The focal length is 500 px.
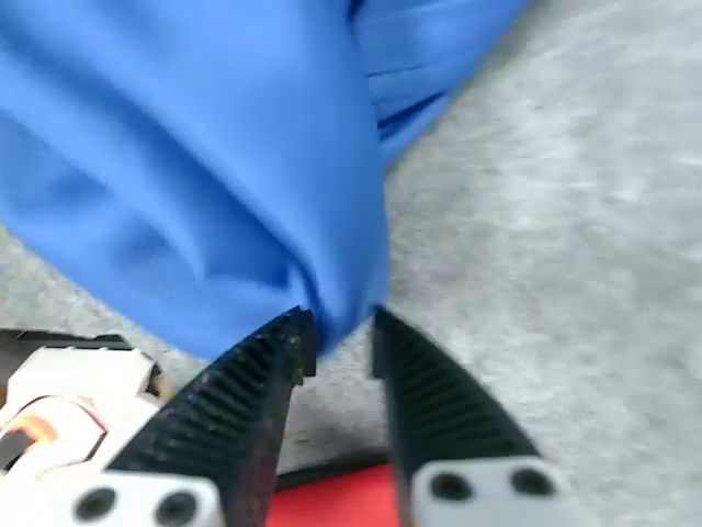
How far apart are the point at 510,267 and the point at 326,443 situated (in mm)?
122

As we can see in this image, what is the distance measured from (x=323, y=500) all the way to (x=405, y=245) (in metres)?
0.127

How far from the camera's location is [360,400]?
210 mm

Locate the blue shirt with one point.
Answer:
[196, 177]

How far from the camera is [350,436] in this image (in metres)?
0.224

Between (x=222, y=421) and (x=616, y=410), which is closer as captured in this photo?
(x=222, y=421)

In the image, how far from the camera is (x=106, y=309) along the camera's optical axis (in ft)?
0.642

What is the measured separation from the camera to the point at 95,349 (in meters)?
0.202

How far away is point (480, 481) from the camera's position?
0.075 meters

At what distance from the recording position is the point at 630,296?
0.164 meters

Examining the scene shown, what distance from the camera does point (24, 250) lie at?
185 millimetres

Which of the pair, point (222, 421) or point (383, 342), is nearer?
point (222, 421)

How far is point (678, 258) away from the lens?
6.04 inches

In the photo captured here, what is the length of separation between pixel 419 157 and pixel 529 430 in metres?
0.130

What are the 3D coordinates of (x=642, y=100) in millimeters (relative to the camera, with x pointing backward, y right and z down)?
(-129, 77, -40)

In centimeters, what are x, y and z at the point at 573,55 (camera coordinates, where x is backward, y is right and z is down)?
(-12.6, 5.7, -5.0)

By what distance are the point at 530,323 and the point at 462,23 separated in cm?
10.4

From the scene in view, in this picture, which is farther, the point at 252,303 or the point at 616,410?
the point at 616,410
